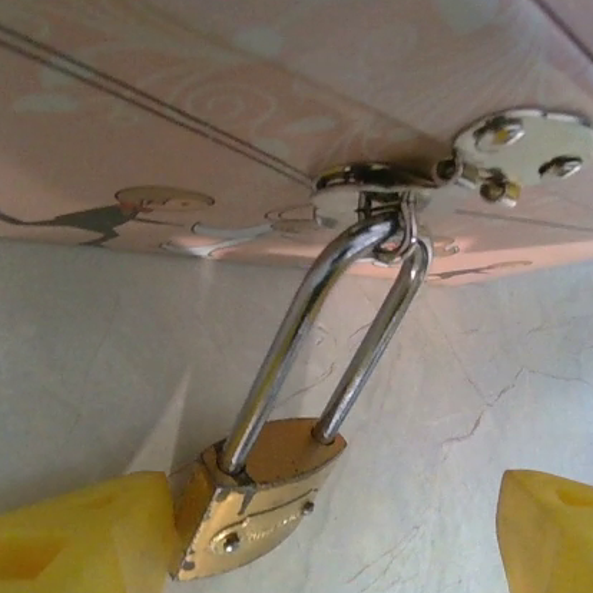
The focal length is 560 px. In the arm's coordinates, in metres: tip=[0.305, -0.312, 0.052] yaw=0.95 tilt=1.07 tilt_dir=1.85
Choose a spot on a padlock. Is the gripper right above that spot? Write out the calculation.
Padlock: pixel (255, 496)
Spot straight below the gripper: (295, 500)
Error right in the picture ≈ -0.008 m
Error up in the picture ≈ 0.001 m
Picture right, in the arm's axes = (cos(yaw), sin(yaw)) = (cos(0.95), sin(0.95)) = (0.582, 0.813)
Picture up, in the arm's axes = (-sin(yaw), cos(yaw)) = (-0.813, 0.582)
Move = error right × picture right + error up × picture up = -0.008 × (0.582, 0.813) + 0.001 × (-0.813, 0.582) = (-0.005, -0.006) m
Target = tip + move = (0.305, -0.312) + (-0.005, -0.006) = (0.300, -0.318) m
Length of the move = √((-0.005)² + (-0.006)²) = 0.008 m
Lined up (within 0.02 m)? 0.008 < 0.02, so yes
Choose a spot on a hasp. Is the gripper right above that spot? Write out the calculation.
Hasp: pixel (374, 174)
Spot straight below the gripper: (295, 500)
Error right in the picture ≈ -0.025 m (measured in the arm's xy plane; from this camera angle, the point appears right of the landing spot)
Error up in the picture ≈ 0.040 m
Picture right, in the arm's axes = (cos(yaw), sin(yaw)) = (cos(0.95), sin(0.95)) = (0.582, 0.813)
Picture up, in the arm's axes = (-sin(yaw), cos(yaw)) = (-0.813, 0.582)
Move = error right × picture right + error up × picture up = -0.025 × (0.582, 0.813) + 0.040 × (-0.813, 0.582) = (-0.047, 0.003) m
Target = tip + move = (0.305, -0.312) + (-0.047, 0.003) = (0.258, -0.309) m
Length of the move = √((-0.047)² + 0.003²) = 0.047 m
Lined up (within 0.02 m)? 0.047 ≥ 0.02, so no
